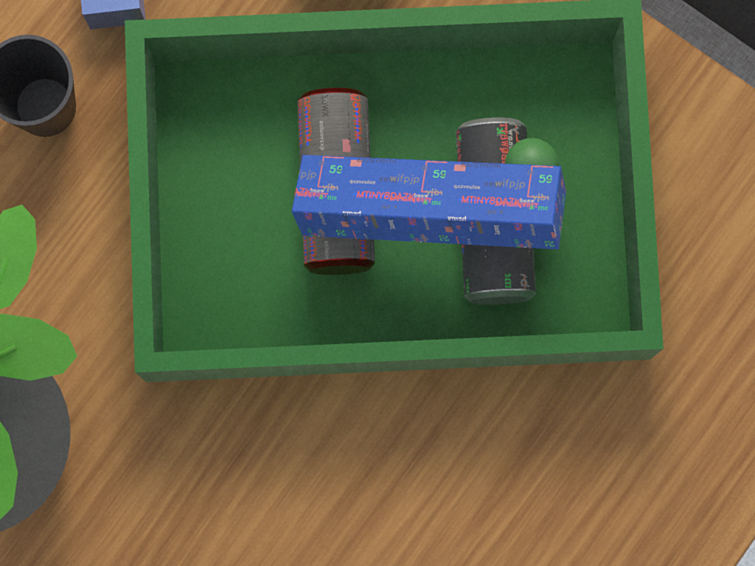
Looking through the camera, the box @ [430, 201] is about 1.48 m away.
Looking through the camera, the cup @ [36, 85] is about 1.60 m away.
Looking through the camera, the point at [120, 190] is about 1.60 m away.
Looking through the camera, the point at [335, 303] is about 1.58 m away.
